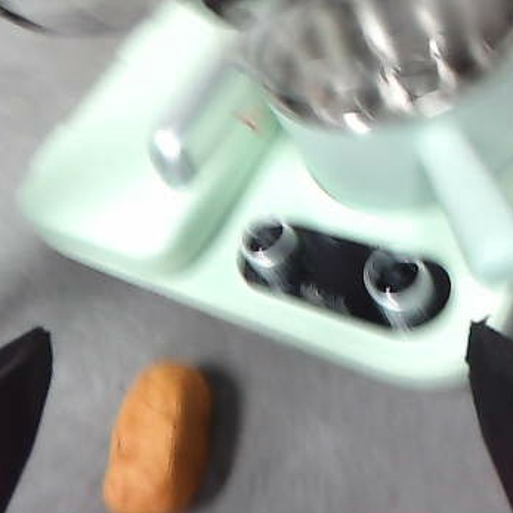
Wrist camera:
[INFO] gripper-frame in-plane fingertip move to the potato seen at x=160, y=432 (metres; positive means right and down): -0.056, 0.194
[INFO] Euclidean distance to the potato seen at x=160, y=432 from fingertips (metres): 0.283
